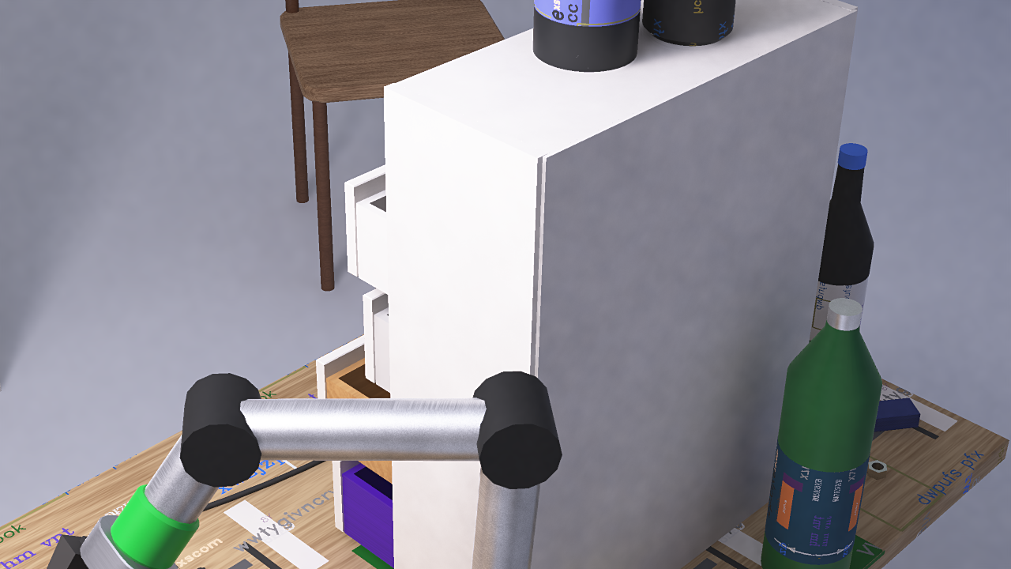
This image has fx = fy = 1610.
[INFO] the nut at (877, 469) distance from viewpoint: 1.76 m.
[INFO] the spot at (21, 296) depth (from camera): 3.29 m.
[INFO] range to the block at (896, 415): 1.81 m.
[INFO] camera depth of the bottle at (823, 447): 1.49 m.
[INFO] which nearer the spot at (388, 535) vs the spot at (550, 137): The spot at (550, 137).
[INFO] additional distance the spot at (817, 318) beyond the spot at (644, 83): 0.53 m.
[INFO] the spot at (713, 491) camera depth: 1.60 m.
